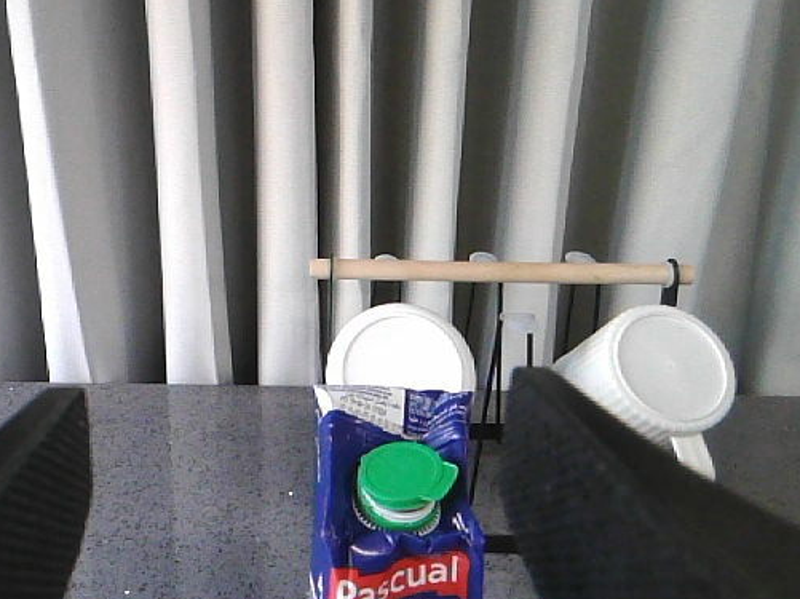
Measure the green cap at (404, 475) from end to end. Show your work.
Actual size ≈ 3.3 cm
Endpoints: (376, 523), (423, 444)
Size in pixels = √((423 - 376)² + (523 - 444)²) = 92 px
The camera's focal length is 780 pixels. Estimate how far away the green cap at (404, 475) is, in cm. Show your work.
Distance = focal length × actual size / size in pixels = 780 × 3.3 / 92 = 28.0 cm
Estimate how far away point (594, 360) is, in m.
0.46
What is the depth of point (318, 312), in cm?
68.0
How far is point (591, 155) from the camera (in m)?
0.65
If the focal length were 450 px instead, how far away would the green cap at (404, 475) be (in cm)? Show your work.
Distance = focal length × actual size / size in pixels = 450 × 3.3 / 92 = 16.1 cm
